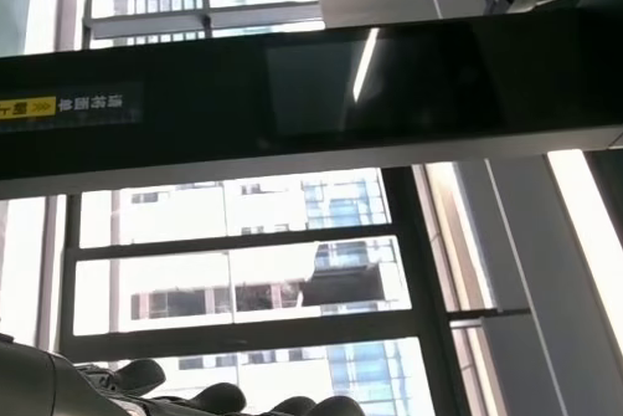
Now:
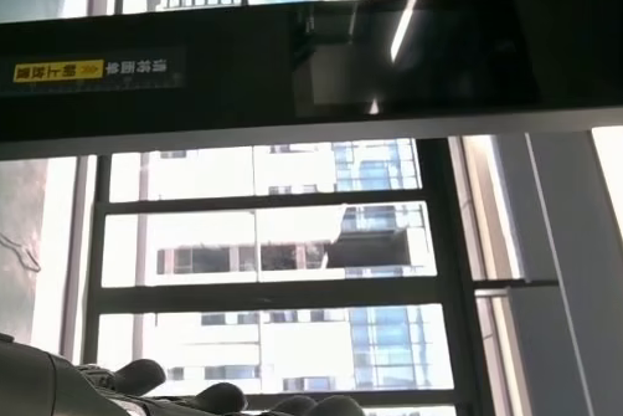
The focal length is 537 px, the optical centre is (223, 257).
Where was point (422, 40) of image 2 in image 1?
[385, 69]
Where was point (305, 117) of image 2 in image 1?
[270, 149]
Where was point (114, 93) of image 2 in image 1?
[69, 130]
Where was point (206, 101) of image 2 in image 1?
[166, 135]
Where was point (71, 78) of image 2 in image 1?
[22, 116]
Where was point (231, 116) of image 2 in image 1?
[192, 149]
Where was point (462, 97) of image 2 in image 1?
[428, 124]
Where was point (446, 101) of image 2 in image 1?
[412, 128]
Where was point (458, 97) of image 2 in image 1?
[424, 124]
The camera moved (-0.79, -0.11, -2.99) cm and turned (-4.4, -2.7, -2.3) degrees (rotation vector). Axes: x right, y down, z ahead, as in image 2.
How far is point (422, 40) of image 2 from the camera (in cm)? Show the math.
In image 1: (385, 69)
Lens distortion: small
Without the rotation = (385, 69) rotated by (4.4, 2.7, 2.3) degrees = (427, 25)
Shift in y = 25 - 40 = -15 px
Pixels from centre = 25 - 257 = -232 px
Depth = (focal length * move down - pixels from centre * move ahead) / shift = (537 * (-0.11) - (-232) * (-2.99)) / (-15) = (-59.07 - 693.68) / (-15) = -752.75 / (-15) = 50.2 cm
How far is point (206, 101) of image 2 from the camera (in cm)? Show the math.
In image 1: (166, 135)
Lens distortion: small
Without the rotation = (166, 135) rotated by (4.4, 2.7, 2.3) degrees = (196, 90)
Shift in y = 90 - 101 = -11 px
Pixels from centre = 90 - 257 = -167 px
Depth = (focal length * move down - pixels from centre * move ahead) / shift = (537 * (-0.11) - (-167) * (-2.99)) / (-11) = (-59.07 - 499.33) / (-11) = -558.4 / (-11) = 50.8 cm
